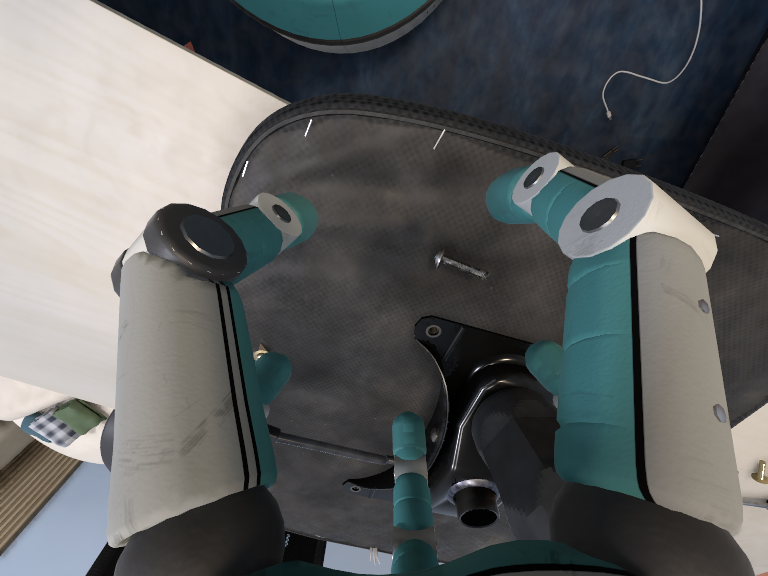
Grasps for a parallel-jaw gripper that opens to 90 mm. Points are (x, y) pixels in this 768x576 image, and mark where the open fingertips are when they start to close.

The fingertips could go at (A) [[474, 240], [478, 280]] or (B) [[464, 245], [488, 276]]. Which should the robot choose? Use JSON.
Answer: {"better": "A", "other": "slips"}

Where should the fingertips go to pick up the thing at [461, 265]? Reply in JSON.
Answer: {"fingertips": [[450, 277], [464, 240]]}

